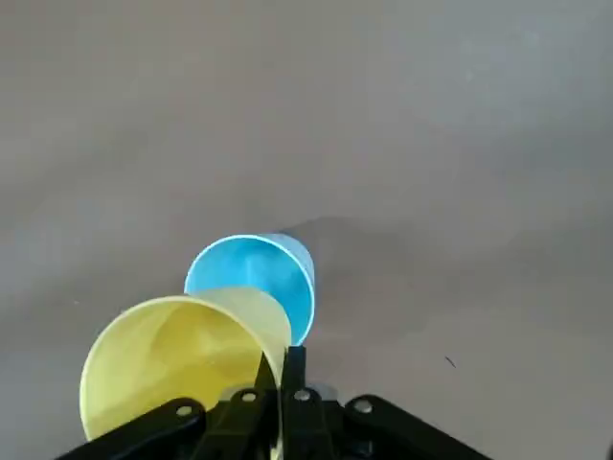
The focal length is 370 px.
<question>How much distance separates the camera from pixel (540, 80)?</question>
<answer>25.1cm</answer>
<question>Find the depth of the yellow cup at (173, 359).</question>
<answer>17.7cm</answer>
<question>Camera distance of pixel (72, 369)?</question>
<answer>33.3cm</answer>
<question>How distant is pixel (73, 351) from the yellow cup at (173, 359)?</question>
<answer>21.7cm</answer>
